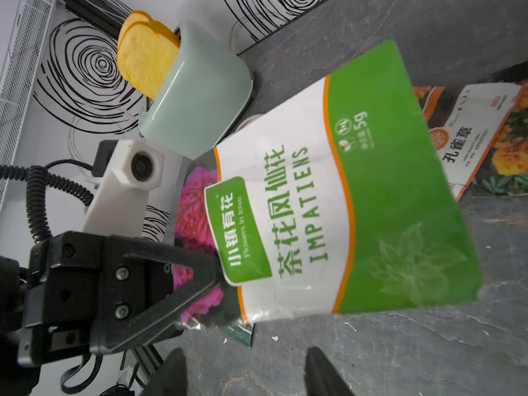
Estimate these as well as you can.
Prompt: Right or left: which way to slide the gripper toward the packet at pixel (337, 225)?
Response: Right

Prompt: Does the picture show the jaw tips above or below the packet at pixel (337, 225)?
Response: Below

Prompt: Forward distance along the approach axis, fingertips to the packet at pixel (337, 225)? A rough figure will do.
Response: Approximately 0.04 m

